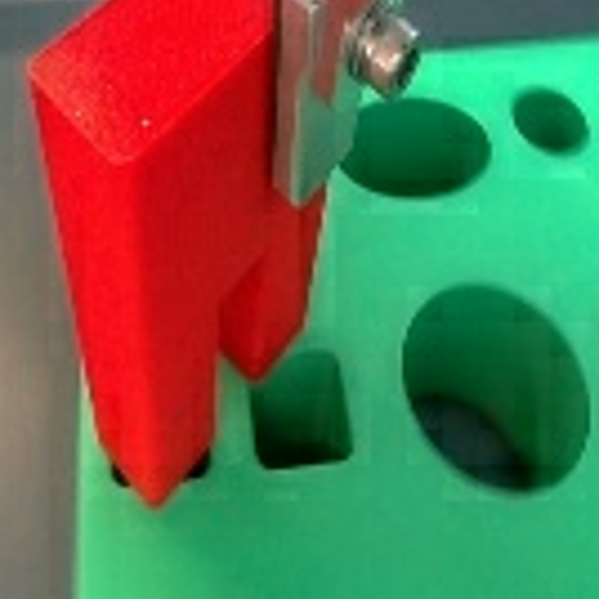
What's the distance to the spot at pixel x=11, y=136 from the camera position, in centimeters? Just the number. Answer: 30.4
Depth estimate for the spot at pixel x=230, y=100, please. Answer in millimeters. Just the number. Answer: 118
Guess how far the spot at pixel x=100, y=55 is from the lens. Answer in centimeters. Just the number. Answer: 11.4
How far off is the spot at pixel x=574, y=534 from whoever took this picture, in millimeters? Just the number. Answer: 189
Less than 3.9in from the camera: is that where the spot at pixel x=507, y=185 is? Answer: no
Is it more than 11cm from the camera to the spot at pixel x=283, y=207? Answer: yes
